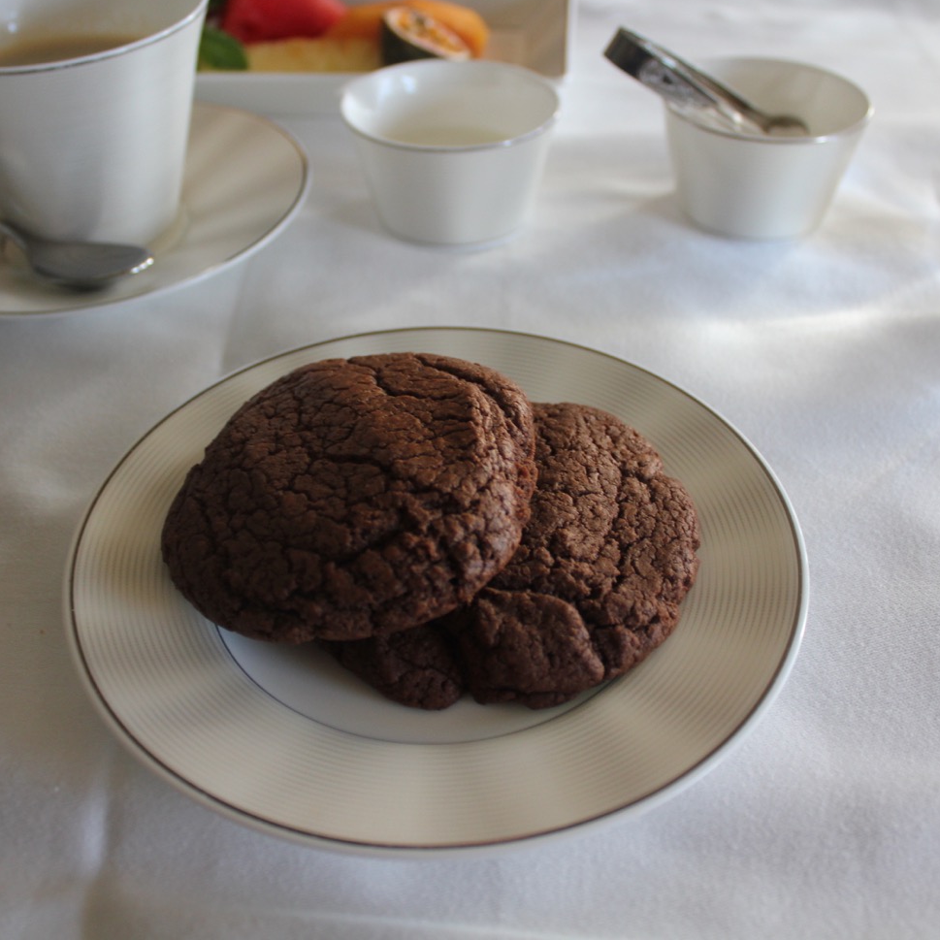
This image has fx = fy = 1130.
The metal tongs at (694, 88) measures 15 millimetres across.
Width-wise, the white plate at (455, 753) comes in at 146 millimetres.
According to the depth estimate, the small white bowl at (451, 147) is 344 millimetres from the camera.
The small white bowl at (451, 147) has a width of 66 millimetres.
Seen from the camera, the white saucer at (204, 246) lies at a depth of 356 millimetres.
